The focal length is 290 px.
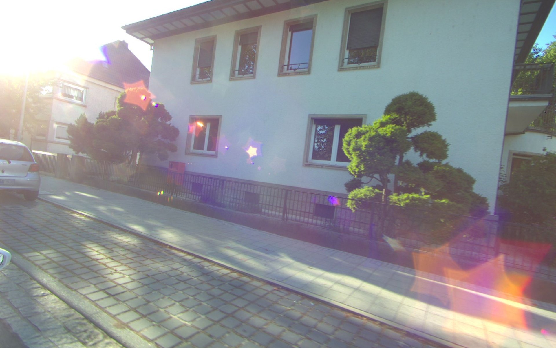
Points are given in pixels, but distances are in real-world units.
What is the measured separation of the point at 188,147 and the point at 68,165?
566cm

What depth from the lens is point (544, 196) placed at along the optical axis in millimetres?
7534

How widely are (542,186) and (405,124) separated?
4516mm

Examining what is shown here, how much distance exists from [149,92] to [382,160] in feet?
33.3

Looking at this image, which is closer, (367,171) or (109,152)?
(367,171)

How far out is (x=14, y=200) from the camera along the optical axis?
747 cm

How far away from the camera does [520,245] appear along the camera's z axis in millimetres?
9570

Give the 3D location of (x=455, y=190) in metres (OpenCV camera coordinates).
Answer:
(3.65, 0.18, 5.92)

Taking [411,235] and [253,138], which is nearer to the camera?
[411,235]

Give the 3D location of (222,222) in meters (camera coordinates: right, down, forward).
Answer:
(-1.50, 1.04, 7.57)

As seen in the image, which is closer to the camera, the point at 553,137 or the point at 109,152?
the point at 109,152

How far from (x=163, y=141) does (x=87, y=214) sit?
7960 mm

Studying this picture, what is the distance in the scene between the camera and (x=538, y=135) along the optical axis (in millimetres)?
11585

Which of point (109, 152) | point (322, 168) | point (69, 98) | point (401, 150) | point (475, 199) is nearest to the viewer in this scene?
point (401, 150)

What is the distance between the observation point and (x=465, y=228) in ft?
17.3

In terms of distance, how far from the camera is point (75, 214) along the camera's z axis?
675cm

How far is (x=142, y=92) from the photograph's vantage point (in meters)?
11.5

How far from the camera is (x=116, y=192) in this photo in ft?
34.9

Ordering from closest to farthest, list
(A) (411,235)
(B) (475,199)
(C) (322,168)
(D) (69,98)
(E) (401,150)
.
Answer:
(E) (401,150)
(B) (475,199)
(A) (411,235)
(C) (322,168)
(D) (69,98)

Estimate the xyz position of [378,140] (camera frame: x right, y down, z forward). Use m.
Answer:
(2.10, -0.84, 6.04)

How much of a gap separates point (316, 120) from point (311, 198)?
2.66m

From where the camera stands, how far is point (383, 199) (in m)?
6.61

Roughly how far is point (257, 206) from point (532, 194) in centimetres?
788
